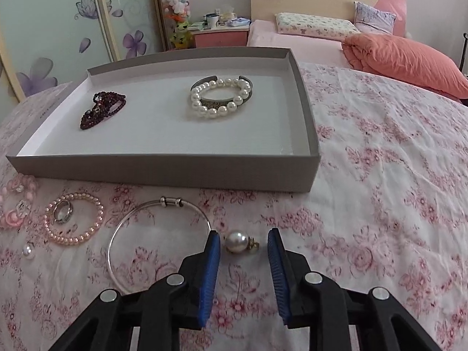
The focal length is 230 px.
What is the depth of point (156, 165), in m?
0.132
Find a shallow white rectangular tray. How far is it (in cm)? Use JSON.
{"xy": [263, 146], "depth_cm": 17.5}
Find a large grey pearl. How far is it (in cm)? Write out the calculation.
Pixel: (237, 240)
Edges: (224, 242), (248, 242)
Size in pixels = 248 - 224 = 24 px
Actual size ≈ 1.3 cm
Distance from the camera = focal length · actual size / size in pixels = 230 · 1.3 / 24 = 12.5 cm
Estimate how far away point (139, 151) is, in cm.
17.8
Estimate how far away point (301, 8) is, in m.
1.466
